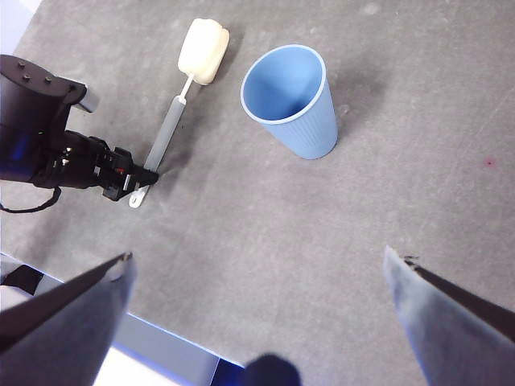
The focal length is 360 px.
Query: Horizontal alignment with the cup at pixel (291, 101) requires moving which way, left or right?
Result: right
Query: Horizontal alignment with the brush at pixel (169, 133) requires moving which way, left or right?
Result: left
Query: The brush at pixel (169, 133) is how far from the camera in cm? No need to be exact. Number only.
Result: 50
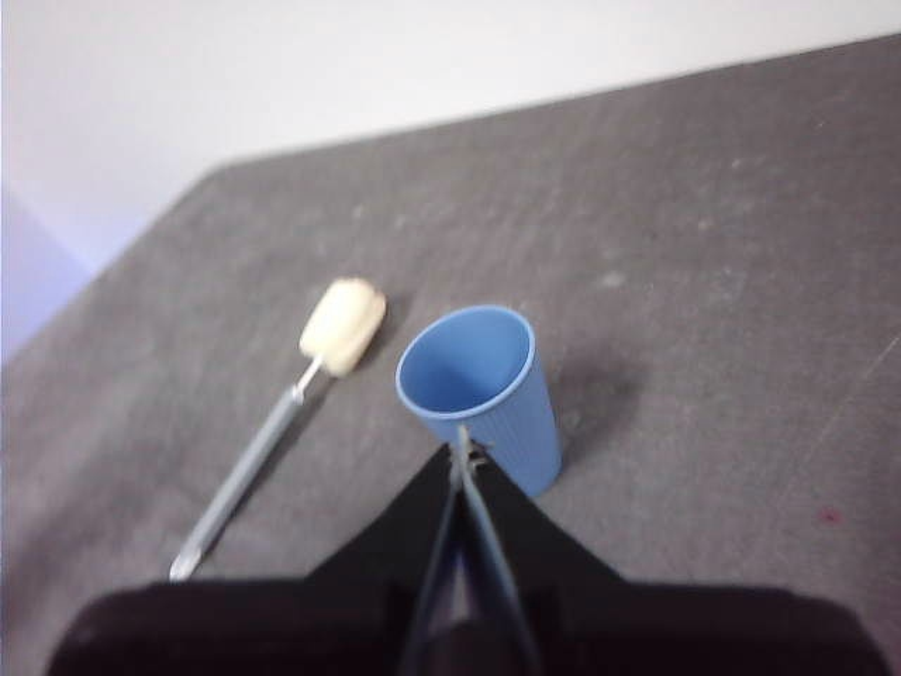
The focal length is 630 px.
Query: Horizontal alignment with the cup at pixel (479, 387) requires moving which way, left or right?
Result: right
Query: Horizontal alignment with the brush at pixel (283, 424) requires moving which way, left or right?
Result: left
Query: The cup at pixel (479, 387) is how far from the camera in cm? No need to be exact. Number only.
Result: 41
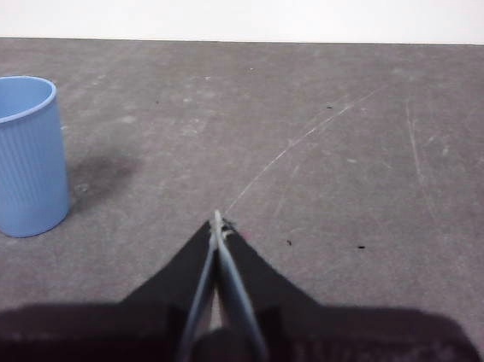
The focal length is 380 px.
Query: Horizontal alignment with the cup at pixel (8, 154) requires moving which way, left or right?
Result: left
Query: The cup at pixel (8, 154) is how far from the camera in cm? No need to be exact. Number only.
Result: 25
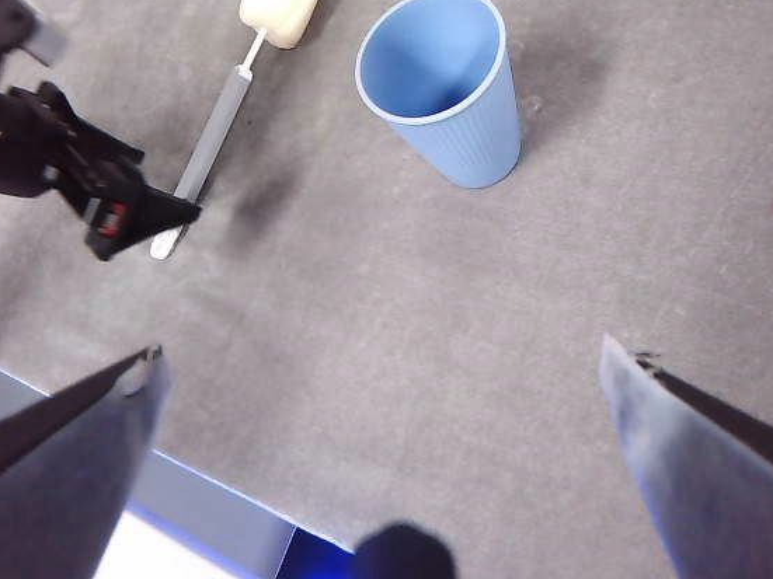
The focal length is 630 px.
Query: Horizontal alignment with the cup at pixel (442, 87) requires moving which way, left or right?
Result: right
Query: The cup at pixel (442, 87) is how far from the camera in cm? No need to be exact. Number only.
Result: 41
